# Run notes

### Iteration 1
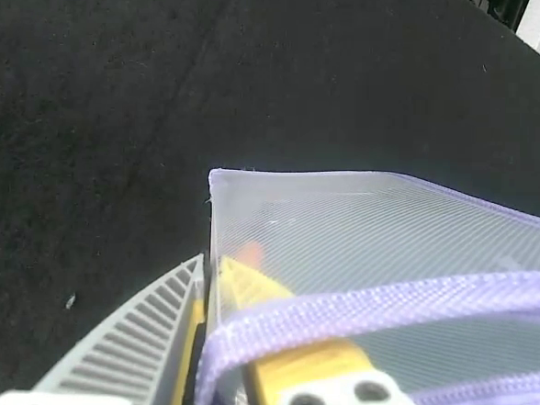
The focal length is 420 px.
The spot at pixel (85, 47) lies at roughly 10.1 inches from the camera.

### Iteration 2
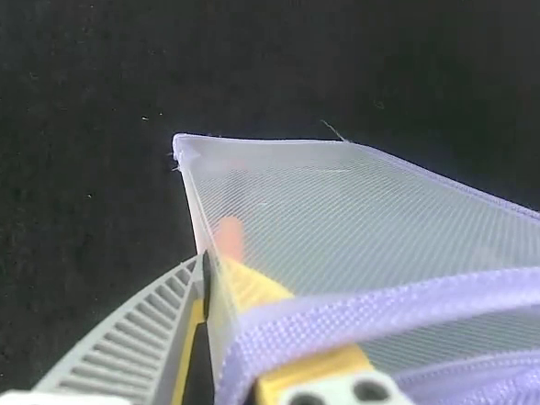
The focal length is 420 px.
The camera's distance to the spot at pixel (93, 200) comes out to 10.5 inches.
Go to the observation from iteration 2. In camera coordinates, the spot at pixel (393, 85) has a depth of 11.9 inches.
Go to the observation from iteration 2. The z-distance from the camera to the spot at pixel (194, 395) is 11.2 inches.
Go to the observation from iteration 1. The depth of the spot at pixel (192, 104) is 10.7 inches.
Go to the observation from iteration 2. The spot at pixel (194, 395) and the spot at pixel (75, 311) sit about 3.8 inches from each other.
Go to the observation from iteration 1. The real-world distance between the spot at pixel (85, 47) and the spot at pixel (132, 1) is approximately 1.7 inches.
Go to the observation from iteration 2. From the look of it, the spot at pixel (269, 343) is 3.6 inches from the camera.
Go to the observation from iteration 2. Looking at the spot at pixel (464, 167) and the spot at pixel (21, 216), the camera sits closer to the spot at pixel (21, 216).
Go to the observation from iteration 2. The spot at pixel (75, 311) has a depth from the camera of 10.6 inches.
